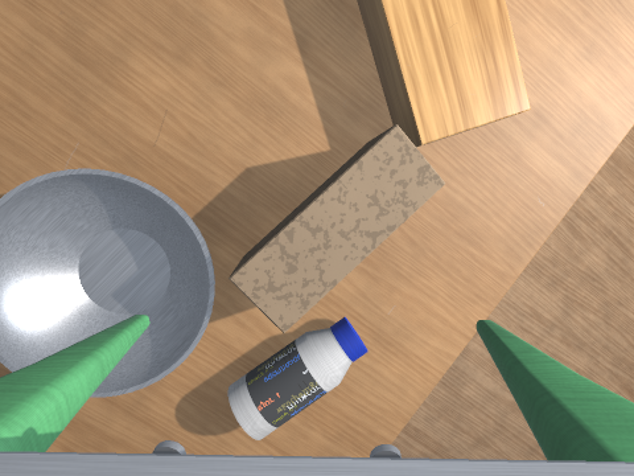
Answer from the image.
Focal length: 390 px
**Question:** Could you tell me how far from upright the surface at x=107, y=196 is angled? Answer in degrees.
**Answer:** 42 degrees

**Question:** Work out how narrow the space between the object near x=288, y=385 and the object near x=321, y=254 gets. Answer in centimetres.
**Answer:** 3cm

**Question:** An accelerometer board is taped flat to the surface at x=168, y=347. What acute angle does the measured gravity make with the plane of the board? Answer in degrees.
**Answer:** 35 degrees

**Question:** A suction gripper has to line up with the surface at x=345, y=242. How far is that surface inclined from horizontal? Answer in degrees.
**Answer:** 0 degrees

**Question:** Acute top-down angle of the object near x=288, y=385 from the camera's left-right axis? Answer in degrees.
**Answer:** 34 degrees

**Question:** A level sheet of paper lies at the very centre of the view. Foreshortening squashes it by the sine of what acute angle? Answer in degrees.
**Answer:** 82 degrees

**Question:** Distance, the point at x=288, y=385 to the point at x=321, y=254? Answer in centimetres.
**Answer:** 10cm

